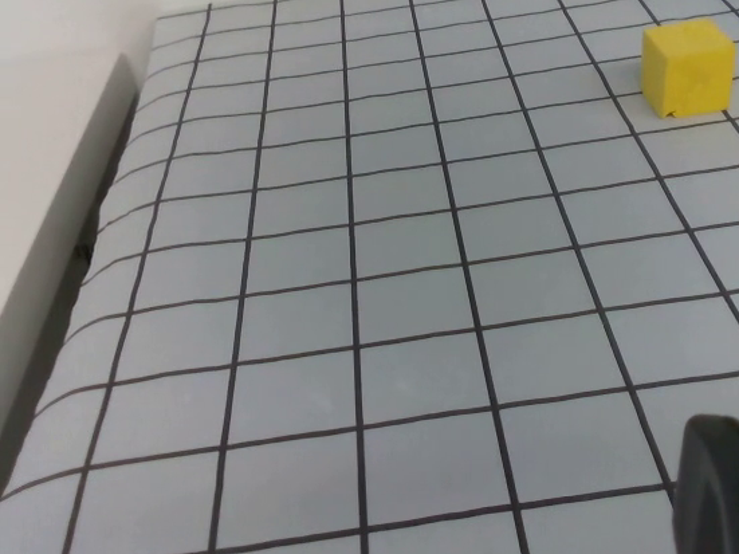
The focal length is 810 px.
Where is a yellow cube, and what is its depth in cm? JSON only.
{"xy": [686, 66], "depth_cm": 42.3}
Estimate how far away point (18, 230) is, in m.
0.47
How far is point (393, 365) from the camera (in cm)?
32.7
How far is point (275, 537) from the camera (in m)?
0.27
